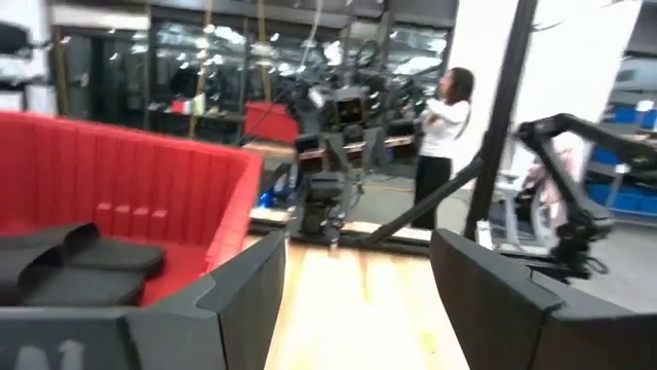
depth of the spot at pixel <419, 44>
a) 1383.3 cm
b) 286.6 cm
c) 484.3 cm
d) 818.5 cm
c) 484.3 cm
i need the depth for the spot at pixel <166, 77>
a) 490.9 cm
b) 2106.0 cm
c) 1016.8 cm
a) 490.9 cm
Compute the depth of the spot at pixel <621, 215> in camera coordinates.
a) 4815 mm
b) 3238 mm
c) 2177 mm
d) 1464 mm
a) 4815 mm
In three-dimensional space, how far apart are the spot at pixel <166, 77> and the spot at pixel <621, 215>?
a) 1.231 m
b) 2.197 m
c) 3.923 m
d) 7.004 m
d) 7.004 m
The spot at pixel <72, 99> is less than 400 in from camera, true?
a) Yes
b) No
a) Yes
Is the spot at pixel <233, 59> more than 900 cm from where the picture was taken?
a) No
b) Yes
a) No
